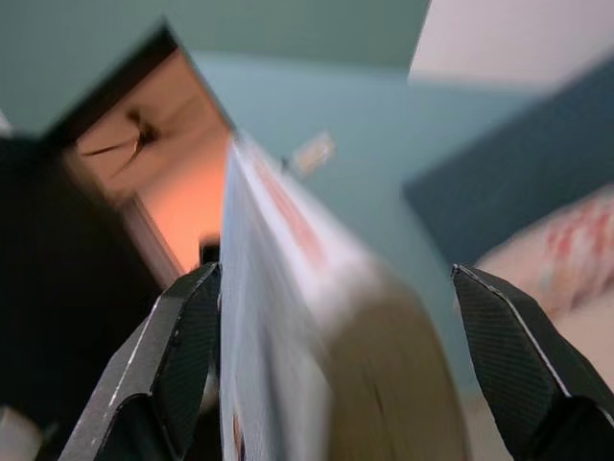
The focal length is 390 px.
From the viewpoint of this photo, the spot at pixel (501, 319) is 0.086 metres away.
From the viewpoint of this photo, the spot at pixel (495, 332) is 0.088 metres away.
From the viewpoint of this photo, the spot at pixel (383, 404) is 0.083 metres away.
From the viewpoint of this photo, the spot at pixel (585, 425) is 0.067 metres away.
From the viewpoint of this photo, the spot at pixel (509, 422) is 0.082 metres away.
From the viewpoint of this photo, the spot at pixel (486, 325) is 0.093 metres away.
